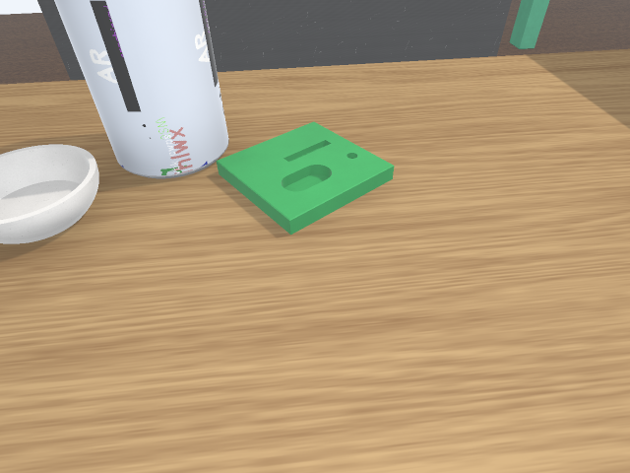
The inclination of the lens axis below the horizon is 42 deg.
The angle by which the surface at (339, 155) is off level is 0 deg.
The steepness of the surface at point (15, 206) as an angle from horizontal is 0 deg.
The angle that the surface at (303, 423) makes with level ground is 0 deg.
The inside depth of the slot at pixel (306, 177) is 7 mm.
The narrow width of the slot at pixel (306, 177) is 18 mm.
